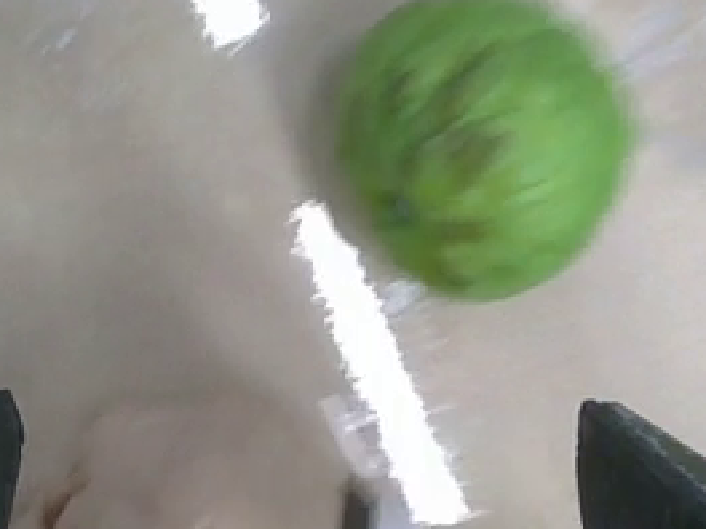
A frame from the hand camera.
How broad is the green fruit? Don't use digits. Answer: six centimetres
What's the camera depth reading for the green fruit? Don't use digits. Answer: twenty-two centimetres
